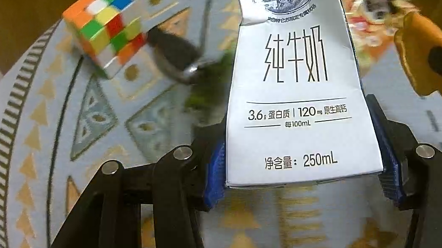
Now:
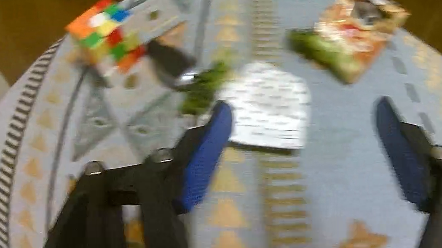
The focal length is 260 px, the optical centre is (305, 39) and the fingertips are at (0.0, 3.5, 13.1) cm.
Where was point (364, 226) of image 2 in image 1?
[375, 224]
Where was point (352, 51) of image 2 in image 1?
[362, 45]
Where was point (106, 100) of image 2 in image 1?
[105, 94]
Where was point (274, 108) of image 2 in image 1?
[287, 104]
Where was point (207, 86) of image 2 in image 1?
[214, 79]
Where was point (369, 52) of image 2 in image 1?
[379, 47]
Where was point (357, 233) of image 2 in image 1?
[368, 231]
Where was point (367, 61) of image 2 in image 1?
[377, 56]
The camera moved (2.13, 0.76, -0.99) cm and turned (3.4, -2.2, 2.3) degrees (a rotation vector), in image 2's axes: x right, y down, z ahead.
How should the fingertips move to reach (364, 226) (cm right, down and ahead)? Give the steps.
Match in image 1: (375, 224)
Lens distortion: too large to triangulate
Depth ≈ 15.9 cm
Right of the camera ≈ 4.6 cm
Down from the camera ≈ 14.6 cm
From the fingertips = (right, down, depth) - fingertips = (4.6, 14.6, 15.9) - (0.0, 3.5, 13.1) = (4.6, 11.1, 2.8) cm
Is that point where the fingertips would close? no
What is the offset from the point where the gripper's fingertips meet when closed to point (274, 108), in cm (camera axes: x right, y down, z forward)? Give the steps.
Match in image 1: (287, 104)
Lens distortion: small
Corrected for the turn = (287, 104) rotated by (-3.4, 2.2, -2.3) degrees = (300, 121)
Parallax in x = 300 - 274 = 26 px
Pixels from centre = 300 - 305 = -5 px
Depth = (focal length · move right - pixels from centre · move ahead) / parallax = (260 · 2.13 - (-5) · (-0.99)) / 26 = (553.8 - 4.95) / 26 = 548.85 / 26 = 21.1 cm
Right of the camera ≈ -2.6 cm
Down from the camera ≈ 5.8 cm
From the fingertips = (right, down, depth) - fingertips = (-2.6, 5.8, 21.1) - (0.0, 3.5, 13.1) = (-2.6, 2.3, 8.0) cm
Is that point where the fingertips would close? no
